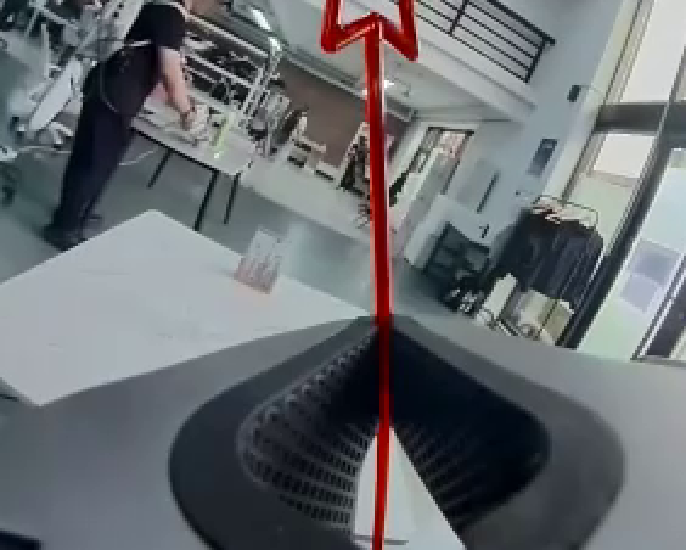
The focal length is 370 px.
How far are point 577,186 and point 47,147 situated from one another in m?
4.974

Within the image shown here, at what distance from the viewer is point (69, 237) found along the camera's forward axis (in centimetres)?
177.7

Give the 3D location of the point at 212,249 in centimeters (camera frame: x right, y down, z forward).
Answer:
(-36.0, -5.9, 101.9)

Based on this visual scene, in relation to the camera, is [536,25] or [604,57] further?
[536,25]

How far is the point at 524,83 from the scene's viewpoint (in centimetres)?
384.9

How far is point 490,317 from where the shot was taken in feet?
13.479

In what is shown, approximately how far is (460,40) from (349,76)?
2.117 meters

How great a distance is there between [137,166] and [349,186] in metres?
3.153

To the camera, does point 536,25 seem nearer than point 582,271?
No

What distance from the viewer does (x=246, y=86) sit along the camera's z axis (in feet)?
12.672

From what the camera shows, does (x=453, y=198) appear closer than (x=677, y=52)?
No

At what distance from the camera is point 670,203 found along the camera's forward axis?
2.337 meters

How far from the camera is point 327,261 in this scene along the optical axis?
140.87 inches

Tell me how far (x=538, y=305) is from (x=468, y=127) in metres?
2.765

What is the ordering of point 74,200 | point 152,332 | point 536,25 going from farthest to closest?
point 536,25 > point 74,200 > point 152,332

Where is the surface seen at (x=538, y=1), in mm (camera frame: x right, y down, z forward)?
(2703, -3525, 3589)

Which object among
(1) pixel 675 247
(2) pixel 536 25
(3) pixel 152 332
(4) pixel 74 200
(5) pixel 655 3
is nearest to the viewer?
(3) pixel 152 332

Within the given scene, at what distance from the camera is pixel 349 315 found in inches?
42.37

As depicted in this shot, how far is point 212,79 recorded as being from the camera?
13.146ft

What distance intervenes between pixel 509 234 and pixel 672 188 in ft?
5.196

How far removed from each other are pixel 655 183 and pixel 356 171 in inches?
155.77

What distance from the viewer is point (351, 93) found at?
17.556 ft

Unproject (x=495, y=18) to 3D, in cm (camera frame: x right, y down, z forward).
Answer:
(194.4, -311.5, 358.6)
